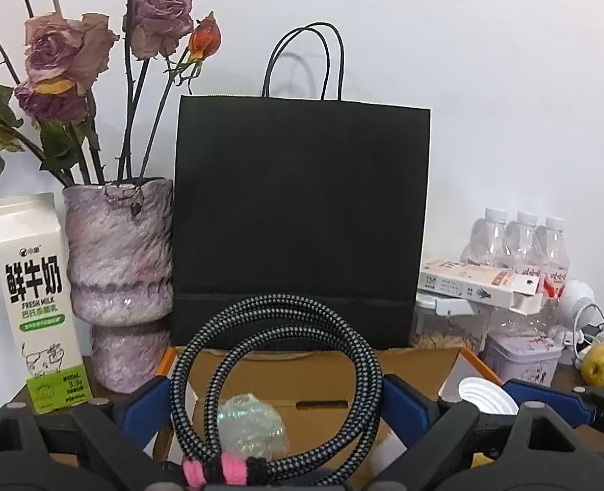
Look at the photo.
closest to cam between the milk carton at pixel (39, 305) and the open cardboard box at pixel (330, 381)?
The milk carton
From the camera's viewpoint, is point (290, 124) closer in than point (521, 443)?
No
Measured from the camera, is the black paper bag at pixel (302, 223) farther than point (579, 307)?
No
please estimate depth for point (38, 149)
Measure in metres.
Approx. 0.309 metres
depth from camera for point (412, 201)
Measure in metres.
Approx. 0.368 metres
Which is the far one, point (103, 255) or point (44, 453)?
Point (103, 255)
